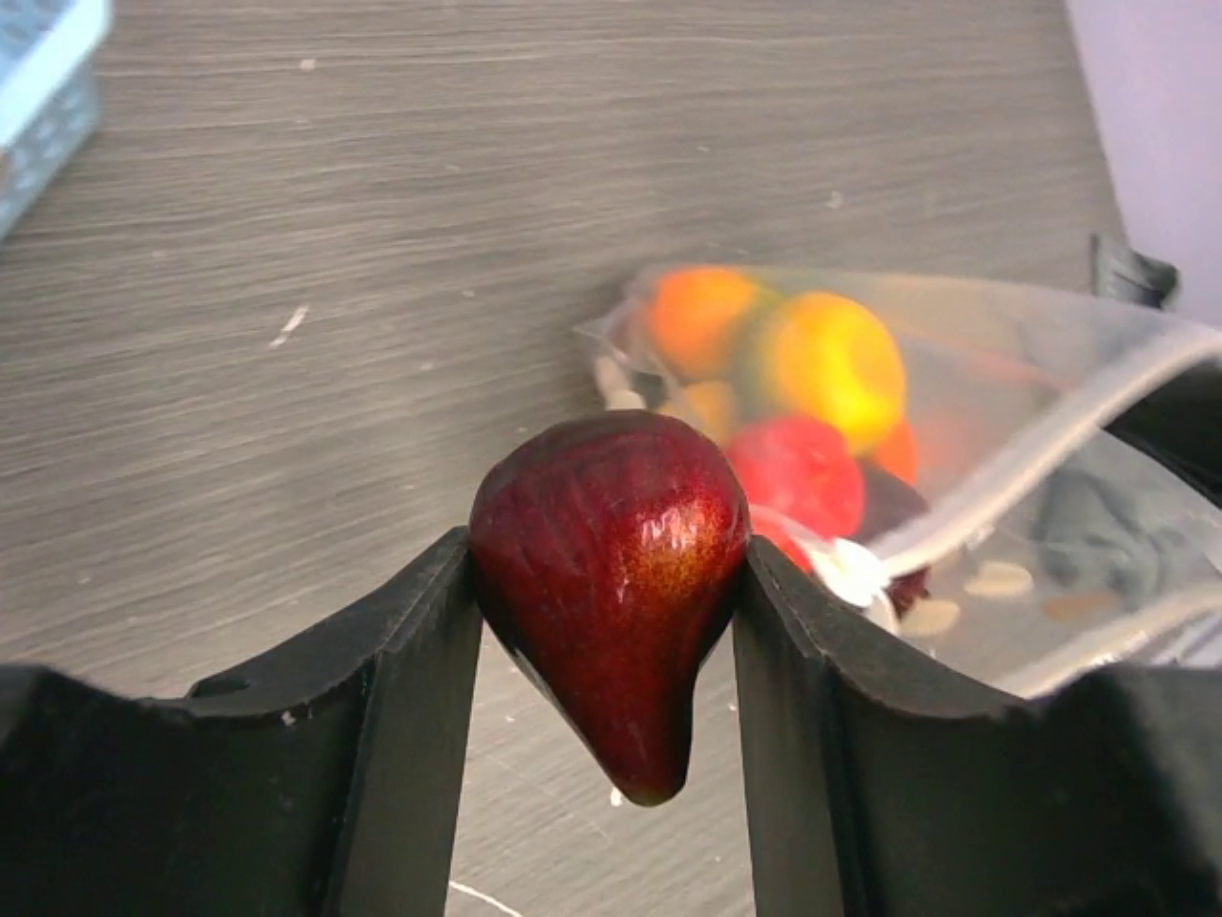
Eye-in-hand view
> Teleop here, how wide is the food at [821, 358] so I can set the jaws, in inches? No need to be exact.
I'd estimate 3 in.
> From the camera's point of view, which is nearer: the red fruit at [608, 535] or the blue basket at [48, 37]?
The red fruit, it seems.
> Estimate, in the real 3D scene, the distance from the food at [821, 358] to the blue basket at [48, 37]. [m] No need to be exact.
Looks like 0.28 m.
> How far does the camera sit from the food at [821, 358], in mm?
304 mm.
